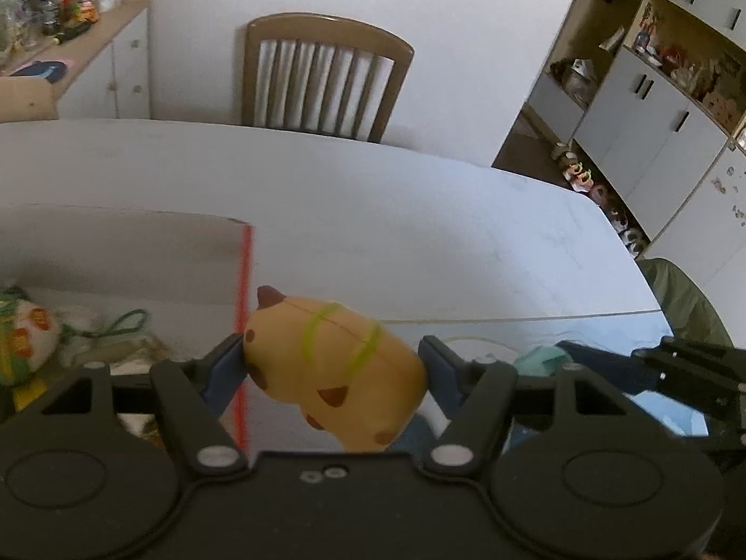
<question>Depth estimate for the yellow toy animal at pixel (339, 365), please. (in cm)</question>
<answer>12.3 cm</answer>
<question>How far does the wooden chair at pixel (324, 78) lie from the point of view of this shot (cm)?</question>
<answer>107.2 cm</answer>
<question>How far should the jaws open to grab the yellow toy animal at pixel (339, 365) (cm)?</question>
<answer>3.9 cm</answer>
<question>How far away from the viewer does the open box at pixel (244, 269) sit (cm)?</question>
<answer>25.8 cm</answer>
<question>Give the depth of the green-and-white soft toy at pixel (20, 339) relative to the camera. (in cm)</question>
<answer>21.7 cm</answer>
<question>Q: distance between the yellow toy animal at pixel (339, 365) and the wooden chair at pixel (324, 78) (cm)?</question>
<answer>108.7 cm</answer>
